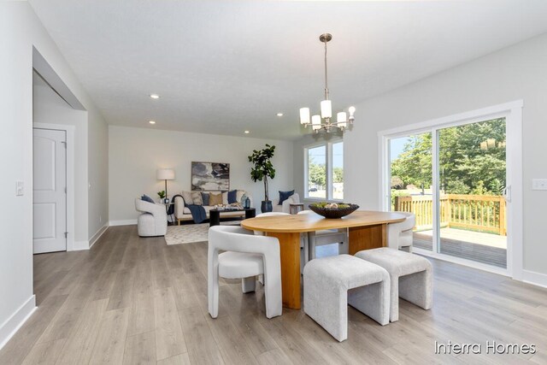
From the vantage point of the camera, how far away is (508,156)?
2.92 metres

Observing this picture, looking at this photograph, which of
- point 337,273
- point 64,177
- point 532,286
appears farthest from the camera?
point 64,177

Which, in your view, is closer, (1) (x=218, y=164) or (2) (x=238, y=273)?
(2) (x=238, y=273)

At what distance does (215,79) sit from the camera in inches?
143

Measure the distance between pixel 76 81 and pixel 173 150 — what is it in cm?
368

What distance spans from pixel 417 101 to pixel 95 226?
5925mm

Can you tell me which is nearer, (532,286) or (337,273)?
(337,273)

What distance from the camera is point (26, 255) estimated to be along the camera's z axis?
2.09 meters

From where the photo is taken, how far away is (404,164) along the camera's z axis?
13.6ft

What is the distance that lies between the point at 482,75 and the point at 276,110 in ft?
10.7

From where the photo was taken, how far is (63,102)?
155 inches

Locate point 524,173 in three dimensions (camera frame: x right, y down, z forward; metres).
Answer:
(2.71, -0.10, 2.76)

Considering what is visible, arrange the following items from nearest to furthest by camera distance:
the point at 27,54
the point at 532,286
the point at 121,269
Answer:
1. the point at 27,54
2. the point at 532,286
3. the point at 121,269

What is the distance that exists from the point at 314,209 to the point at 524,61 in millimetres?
2770

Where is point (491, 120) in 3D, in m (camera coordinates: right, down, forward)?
(2.64, -0.75, 3.10)

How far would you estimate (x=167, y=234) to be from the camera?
528 centimetres

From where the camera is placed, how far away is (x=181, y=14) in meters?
2.26

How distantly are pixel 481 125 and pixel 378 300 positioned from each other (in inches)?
107

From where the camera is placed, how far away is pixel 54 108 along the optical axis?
155 inches

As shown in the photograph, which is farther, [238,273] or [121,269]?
[121,269]

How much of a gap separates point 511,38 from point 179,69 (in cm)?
380

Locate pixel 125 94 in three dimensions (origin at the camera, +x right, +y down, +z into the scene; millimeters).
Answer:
(-2456, -1458, 4227)

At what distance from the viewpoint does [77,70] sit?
3.30 meters
